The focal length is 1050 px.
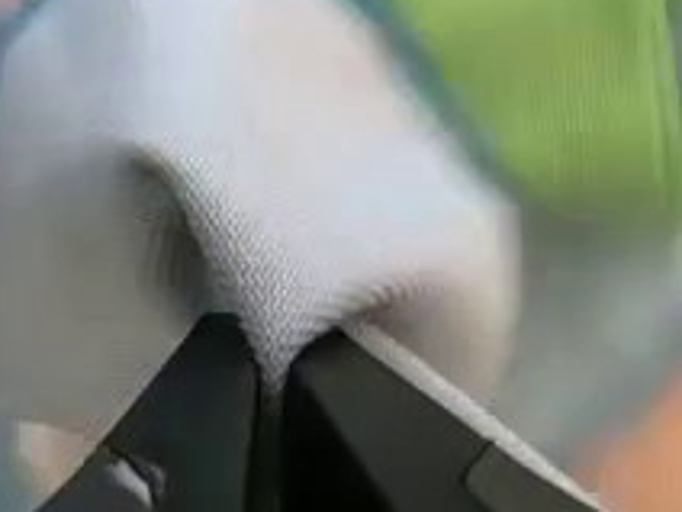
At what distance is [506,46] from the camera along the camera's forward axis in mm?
286

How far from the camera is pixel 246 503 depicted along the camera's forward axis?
0.226 ft

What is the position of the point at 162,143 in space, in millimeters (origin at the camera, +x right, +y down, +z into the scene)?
(-18, -11, 104)

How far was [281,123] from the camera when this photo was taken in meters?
0.11

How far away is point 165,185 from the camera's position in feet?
0.35

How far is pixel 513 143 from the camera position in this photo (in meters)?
0.29

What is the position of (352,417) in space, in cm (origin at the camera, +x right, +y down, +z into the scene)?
(0.0, 1.2, 8.2)

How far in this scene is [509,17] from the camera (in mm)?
284

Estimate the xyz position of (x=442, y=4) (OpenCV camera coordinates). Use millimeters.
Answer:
(26, -67, 281)

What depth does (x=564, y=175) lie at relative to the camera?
28.9 centimetres

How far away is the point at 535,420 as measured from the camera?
0.30 m

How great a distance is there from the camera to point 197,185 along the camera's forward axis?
0.329 ft
